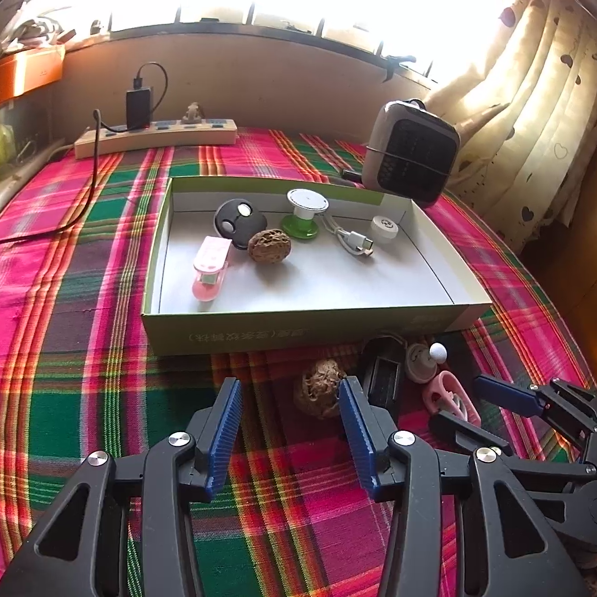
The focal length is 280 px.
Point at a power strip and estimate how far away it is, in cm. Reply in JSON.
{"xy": [214, 131], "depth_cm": 34.0}
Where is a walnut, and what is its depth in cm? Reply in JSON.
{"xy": [267, 245], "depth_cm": 18.3}
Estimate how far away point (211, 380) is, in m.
0.142
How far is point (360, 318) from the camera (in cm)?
15.1
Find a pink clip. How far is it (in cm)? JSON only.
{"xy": [209, 264], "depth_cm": 15.6}
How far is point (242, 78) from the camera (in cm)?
39.8
